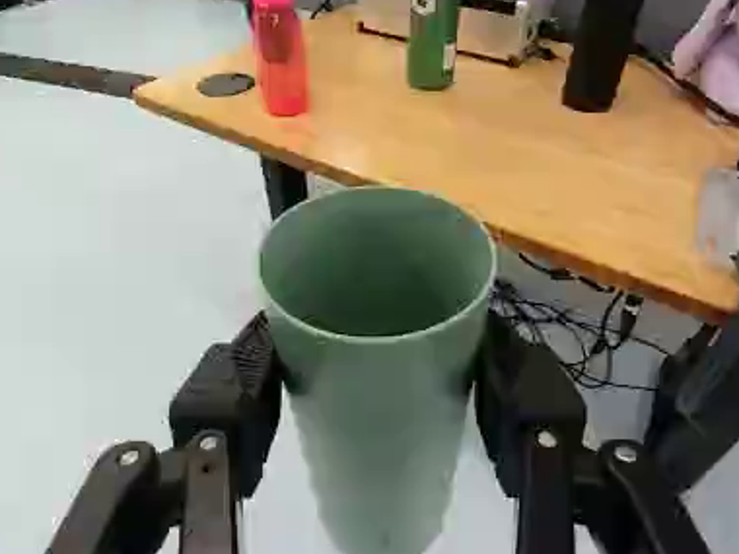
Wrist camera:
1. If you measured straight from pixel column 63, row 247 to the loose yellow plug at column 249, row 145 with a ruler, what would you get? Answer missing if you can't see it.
missing
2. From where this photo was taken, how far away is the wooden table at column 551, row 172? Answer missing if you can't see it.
0.53m
